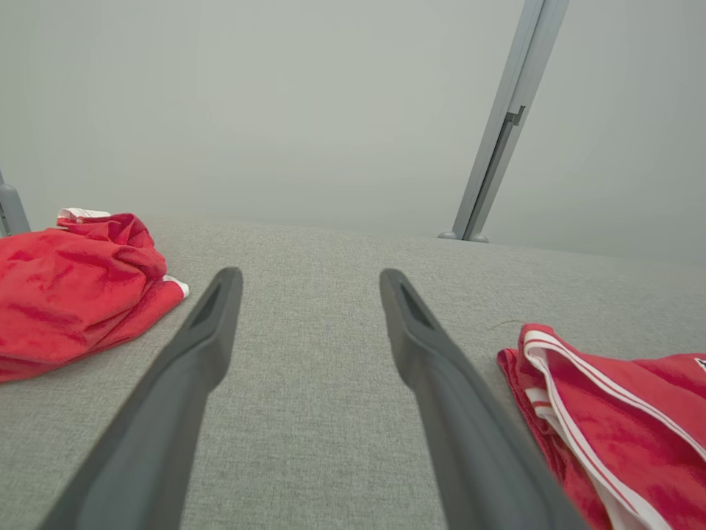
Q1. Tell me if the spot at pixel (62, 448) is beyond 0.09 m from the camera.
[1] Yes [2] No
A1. 1

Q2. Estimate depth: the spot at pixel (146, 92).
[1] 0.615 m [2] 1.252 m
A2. 1

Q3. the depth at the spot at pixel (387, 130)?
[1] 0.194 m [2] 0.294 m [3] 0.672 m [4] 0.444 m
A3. 3

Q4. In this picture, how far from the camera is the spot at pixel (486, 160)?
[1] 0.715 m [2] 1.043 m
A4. 1

